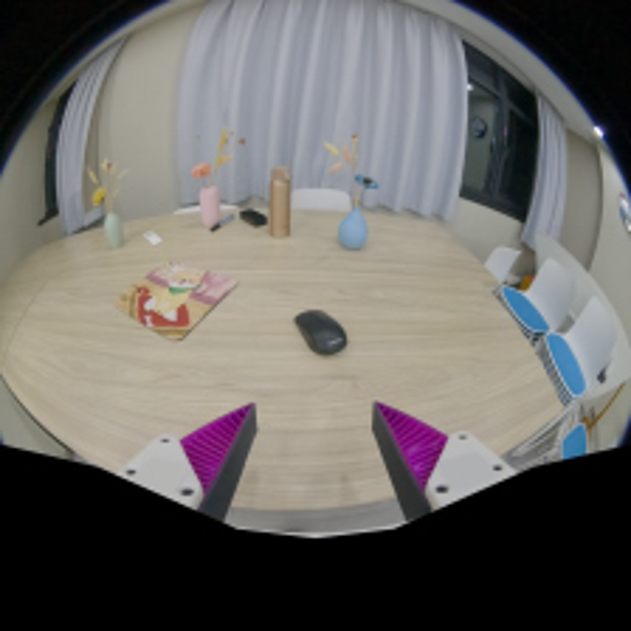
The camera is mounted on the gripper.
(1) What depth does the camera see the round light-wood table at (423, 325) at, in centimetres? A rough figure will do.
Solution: 48 cm
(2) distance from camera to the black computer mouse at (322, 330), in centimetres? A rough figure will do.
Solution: 39 cm
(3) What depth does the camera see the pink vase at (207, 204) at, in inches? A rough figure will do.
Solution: 28 in
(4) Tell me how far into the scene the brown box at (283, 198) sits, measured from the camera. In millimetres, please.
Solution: 642 mm
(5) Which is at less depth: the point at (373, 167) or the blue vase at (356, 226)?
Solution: The blue vase at (356, 226)
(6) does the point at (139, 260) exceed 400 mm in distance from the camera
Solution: Yes
